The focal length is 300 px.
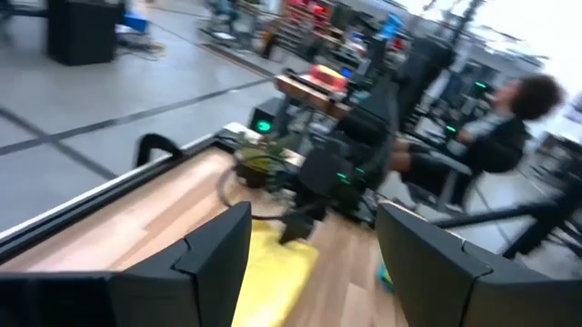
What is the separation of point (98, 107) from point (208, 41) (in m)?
3.384

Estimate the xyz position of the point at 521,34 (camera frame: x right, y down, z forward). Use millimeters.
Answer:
(3020, -1733, 3849)

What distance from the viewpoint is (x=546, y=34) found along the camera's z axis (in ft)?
12.253

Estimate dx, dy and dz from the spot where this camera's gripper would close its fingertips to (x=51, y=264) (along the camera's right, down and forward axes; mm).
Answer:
(-305, 102, 247)

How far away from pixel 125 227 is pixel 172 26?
18.116ft

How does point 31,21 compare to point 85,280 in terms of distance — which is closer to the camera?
point 85,280

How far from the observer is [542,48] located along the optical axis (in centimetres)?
380.0

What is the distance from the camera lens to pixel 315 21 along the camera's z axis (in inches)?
183.17

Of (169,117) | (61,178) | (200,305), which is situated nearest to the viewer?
(200,305)

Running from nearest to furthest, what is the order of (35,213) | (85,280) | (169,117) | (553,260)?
(85,280) < (35,213) < (169,117) < (553,260)

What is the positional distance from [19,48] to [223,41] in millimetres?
3170

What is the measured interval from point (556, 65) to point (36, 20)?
20.637 ft

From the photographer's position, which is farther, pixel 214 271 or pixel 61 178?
pixel 61 178

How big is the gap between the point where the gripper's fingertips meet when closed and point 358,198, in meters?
0.607

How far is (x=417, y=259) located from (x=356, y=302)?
1.508 ft

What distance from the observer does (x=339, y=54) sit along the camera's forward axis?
9.586ft

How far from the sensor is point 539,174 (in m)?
4.125

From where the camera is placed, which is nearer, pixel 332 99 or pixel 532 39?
pixel 332 99

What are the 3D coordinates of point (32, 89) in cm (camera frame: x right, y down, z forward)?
(-192.0, -56.4, 214.7)

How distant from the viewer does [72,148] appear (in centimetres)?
178.3

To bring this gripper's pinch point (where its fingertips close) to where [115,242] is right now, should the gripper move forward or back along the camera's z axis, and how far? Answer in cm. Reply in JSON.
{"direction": "forward", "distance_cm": 30.4}

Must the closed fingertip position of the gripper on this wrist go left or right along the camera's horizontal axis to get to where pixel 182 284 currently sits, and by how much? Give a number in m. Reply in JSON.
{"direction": "left", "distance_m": 0.030}

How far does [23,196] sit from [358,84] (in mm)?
1802

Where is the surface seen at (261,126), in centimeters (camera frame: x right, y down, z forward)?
(-23.1, -28.9, 216.9)

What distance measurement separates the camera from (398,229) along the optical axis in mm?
87

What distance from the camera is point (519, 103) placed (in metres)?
1.456

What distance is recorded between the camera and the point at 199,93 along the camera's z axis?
329.2cm
